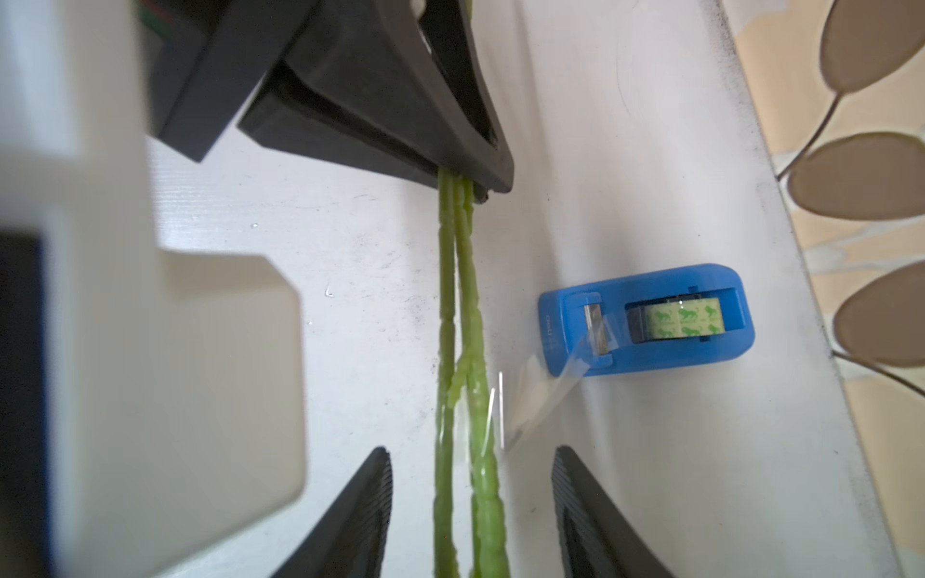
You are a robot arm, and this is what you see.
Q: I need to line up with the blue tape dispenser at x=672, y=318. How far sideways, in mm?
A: Right 110mm.
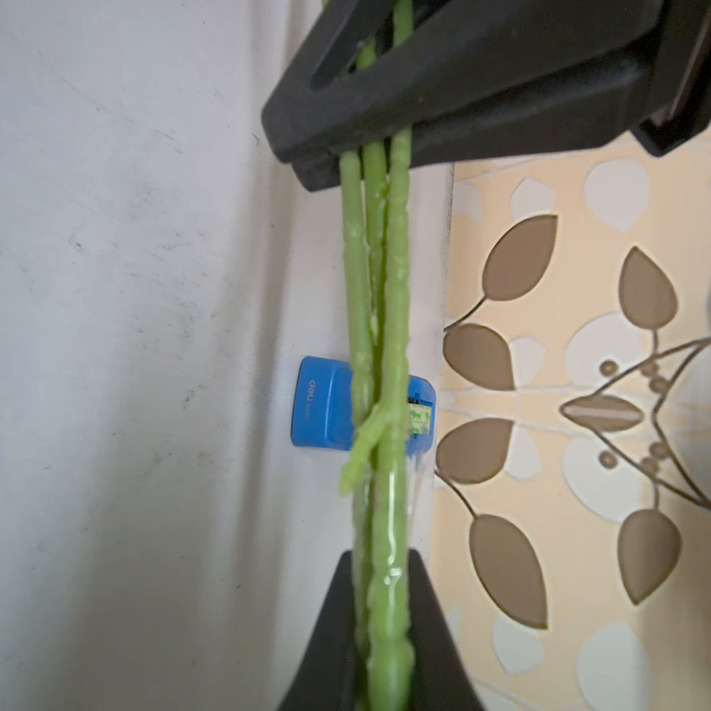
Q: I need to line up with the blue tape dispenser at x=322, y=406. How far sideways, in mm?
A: Left 34mm.
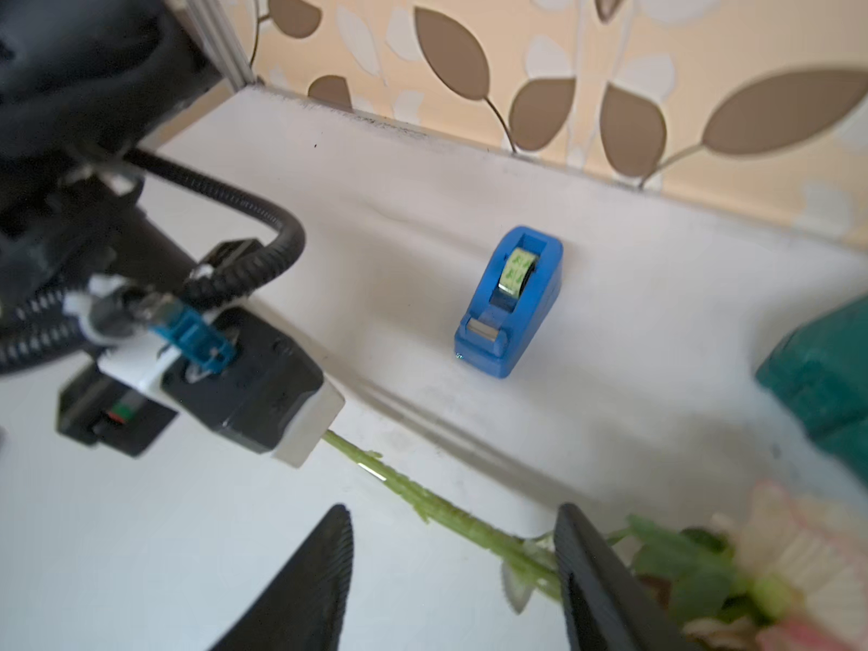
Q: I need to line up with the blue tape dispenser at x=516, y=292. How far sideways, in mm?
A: Right 50mm.
